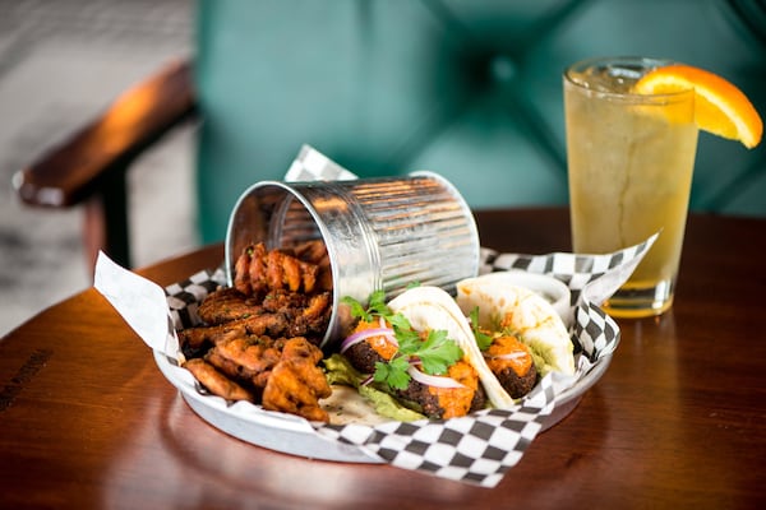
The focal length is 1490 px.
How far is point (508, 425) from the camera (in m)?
0.67
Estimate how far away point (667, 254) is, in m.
0.83
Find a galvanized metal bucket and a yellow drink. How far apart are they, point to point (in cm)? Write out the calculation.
Galvanized metal bucket: pixel (364, 233), depth ≈ 76.7 cm
Yellow drink: pixel (628, 174), depth ≈ 82.8 cm
Difference across the image ≈ 15.0 cm
Depth difference = 82.8 − 76.7 = 6.1 cm
Distance = √(difference across the image² + depth difference²) = √(15.0² + 6.1²) = 16.2 cm
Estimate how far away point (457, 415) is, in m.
0.69
